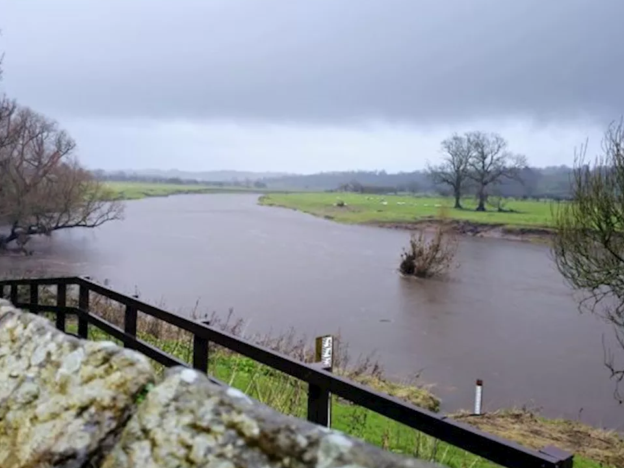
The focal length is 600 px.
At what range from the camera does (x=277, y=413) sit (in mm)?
1358

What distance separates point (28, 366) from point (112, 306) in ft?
39.1

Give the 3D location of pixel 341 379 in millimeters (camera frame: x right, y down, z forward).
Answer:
(124, 622, 2606)

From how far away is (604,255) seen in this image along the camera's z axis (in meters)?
11.4

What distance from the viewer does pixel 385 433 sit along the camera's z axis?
460 centimetres

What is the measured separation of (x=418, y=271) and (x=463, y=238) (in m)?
19.0

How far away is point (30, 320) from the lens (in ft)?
6.04

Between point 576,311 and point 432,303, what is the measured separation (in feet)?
15.6

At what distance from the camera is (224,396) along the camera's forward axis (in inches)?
54.8

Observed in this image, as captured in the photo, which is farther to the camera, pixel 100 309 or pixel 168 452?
pixel 100 309

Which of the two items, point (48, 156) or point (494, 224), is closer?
point (48, 156)

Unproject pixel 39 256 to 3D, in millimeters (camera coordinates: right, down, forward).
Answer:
(-12577, 1038, 27274)

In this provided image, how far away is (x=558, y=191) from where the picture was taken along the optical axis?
54.6 metres

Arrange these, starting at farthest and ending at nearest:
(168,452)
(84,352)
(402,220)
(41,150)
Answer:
(402,220) → (41,150) → (84,352) → (168,452)

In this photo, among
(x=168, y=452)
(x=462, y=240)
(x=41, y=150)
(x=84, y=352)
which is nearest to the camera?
(x=168, y=452)

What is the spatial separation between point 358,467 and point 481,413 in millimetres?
10354

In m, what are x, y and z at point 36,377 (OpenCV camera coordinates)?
(-0.77, 0.40, 1.65)

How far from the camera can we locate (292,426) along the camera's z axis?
1290 millimetres

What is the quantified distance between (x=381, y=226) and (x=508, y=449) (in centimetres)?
5037

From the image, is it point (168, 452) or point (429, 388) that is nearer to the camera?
point (168, 452)

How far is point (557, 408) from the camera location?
12599mm

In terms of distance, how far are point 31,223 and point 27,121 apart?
32.4 feet

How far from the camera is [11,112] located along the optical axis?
989 inches
